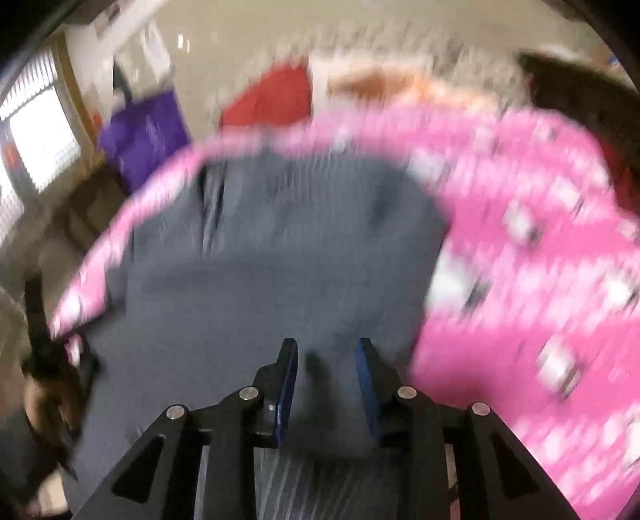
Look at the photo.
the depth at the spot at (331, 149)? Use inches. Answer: 8.9 inches
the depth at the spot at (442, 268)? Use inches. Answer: 6.8 inches
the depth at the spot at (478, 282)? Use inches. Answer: 6.3 inches
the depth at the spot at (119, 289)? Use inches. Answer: 10.2 inches
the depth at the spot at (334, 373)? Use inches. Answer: 5.6 inches
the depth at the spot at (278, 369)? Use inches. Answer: 3.6 inches
